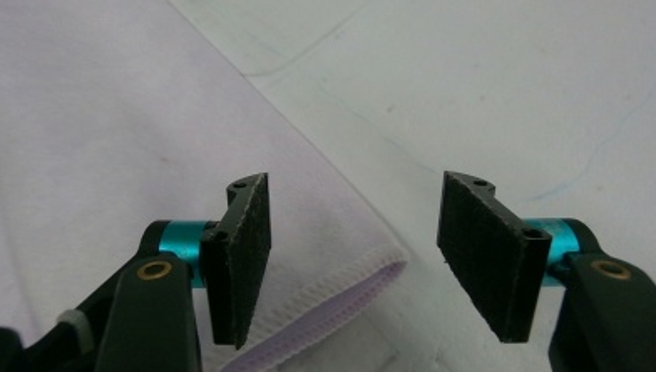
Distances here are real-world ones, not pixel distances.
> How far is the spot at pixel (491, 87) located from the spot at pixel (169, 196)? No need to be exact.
16 cm
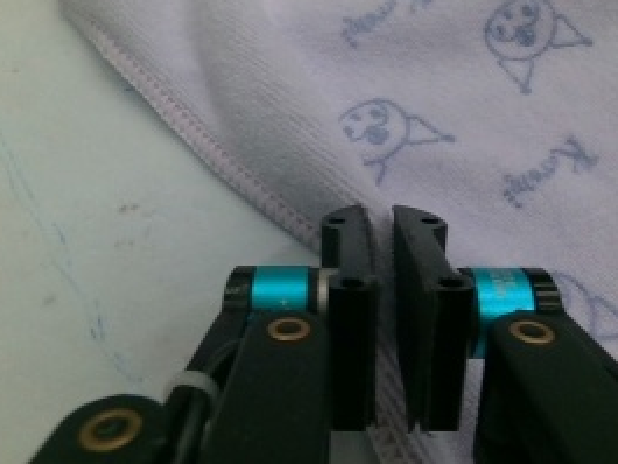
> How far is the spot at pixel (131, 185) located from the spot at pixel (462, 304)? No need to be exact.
8 cm
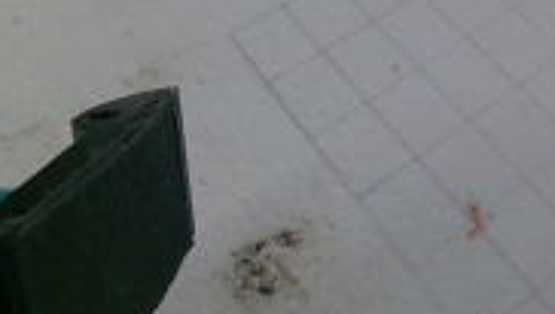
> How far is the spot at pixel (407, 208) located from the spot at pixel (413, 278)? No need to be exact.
2 cm
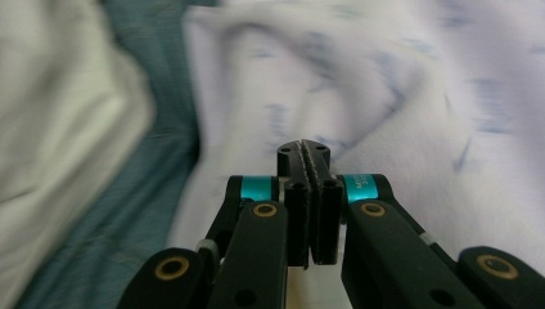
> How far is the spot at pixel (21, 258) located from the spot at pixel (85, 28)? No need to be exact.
20 cm
